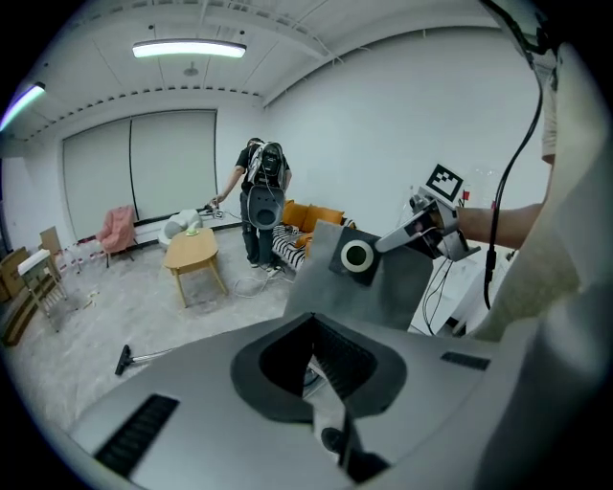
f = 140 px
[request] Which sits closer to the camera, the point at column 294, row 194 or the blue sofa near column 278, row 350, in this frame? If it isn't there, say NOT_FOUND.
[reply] NOT_FOUND
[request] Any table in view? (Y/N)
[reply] Y
